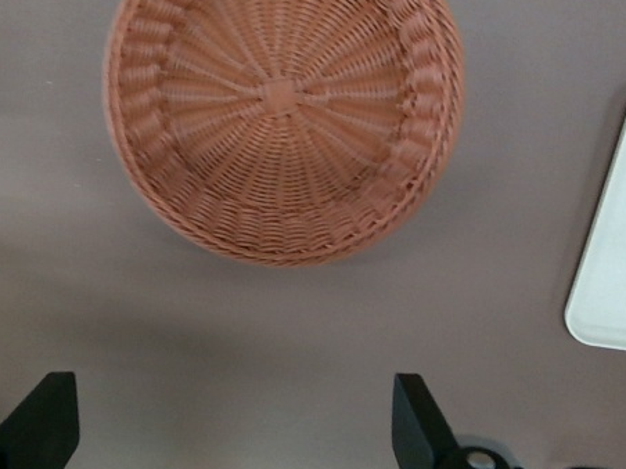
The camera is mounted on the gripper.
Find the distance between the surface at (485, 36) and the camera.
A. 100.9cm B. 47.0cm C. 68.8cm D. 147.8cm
B.
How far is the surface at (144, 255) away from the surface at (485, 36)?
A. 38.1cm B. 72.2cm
A.
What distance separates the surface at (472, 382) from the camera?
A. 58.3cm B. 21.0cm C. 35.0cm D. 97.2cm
A.
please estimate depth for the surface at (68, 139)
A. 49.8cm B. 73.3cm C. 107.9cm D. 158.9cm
A.
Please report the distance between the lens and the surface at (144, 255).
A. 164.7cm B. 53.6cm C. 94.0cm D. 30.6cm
B.
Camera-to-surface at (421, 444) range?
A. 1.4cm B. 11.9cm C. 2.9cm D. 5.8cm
B.
